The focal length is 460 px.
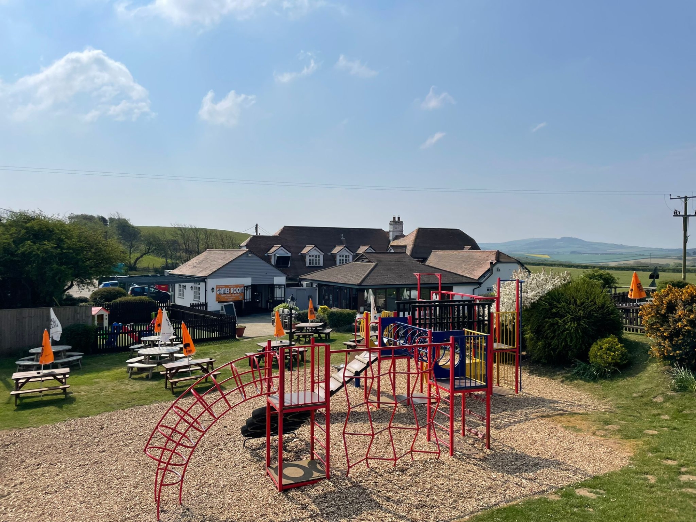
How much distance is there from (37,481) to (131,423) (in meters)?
2.79

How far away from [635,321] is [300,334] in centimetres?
1347

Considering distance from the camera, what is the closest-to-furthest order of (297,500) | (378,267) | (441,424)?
(297,500) → (441,424) → (378,267)

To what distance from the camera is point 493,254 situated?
1356 inches

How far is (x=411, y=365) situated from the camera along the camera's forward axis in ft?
49.4

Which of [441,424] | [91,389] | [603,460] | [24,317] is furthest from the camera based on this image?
[24,317]

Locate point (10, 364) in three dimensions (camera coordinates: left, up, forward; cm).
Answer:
(1203, -368, 1630)

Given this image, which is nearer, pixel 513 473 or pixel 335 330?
pixel 513 473

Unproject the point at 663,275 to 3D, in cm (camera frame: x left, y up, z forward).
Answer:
(-5272, -241, 7638)

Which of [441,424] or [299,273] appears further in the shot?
[299,273]

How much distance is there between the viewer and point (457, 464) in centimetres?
806

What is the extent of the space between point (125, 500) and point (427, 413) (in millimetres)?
6181

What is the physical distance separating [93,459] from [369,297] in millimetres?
21445

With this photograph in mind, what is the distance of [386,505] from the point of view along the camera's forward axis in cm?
665

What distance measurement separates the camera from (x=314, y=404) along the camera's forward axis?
7203 millimetres

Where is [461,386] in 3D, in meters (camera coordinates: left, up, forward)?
(-2.28, -2.51, 9.16)

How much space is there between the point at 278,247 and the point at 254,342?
1981 centimetres

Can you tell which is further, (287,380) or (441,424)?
(287,380)

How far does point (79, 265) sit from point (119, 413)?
1396 centimetres

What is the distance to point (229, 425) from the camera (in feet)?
33.2

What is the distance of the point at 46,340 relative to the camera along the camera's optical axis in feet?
43.8

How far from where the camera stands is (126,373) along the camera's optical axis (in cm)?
1523

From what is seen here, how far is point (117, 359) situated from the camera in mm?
17547
